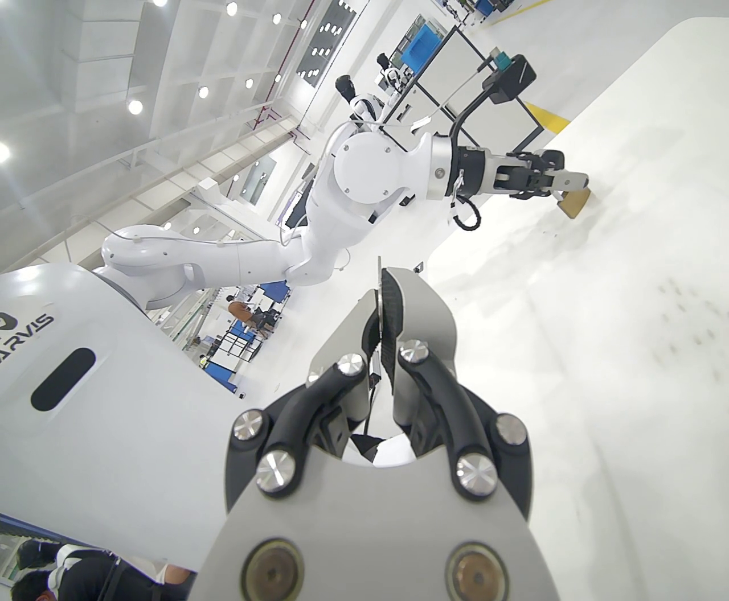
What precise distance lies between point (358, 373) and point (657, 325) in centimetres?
27.2

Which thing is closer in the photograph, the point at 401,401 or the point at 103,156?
the point at 401,401

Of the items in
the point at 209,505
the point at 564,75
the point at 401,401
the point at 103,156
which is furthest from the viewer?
the point at 103,156

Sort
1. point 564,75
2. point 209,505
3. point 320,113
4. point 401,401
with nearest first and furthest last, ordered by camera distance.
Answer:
point 401,401, point 209,505, point 564,75, point 320,113

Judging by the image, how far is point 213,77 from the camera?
4.163 metres

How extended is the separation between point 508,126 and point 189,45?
446.8cm

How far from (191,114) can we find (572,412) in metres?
6.016

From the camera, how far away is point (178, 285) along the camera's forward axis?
0.467 meters

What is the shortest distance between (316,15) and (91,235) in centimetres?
540.5

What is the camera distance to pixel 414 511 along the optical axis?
0.052 metres

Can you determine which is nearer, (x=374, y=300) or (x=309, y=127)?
(x=374, y=300)

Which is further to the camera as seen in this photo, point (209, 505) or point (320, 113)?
point (320, 113)

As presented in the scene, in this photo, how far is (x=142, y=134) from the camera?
3805 millimetres

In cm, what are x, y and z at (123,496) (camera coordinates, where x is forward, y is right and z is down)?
(25.2, -26.2, 22.2)

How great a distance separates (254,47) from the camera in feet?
14.598

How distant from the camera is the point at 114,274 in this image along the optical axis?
391 mm

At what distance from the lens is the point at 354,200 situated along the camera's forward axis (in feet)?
1.064

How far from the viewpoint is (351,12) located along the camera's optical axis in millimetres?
4695

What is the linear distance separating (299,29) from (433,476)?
7.074 m

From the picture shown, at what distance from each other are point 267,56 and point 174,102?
197.5 cm

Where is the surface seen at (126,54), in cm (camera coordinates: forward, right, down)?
(284.1, -295.1, -279.7)

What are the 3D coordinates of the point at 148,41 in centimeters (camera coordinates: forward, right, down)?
(295.1, -275.3, -303.2)

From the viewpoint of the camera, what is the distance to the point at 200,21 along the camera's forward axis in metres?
3.325
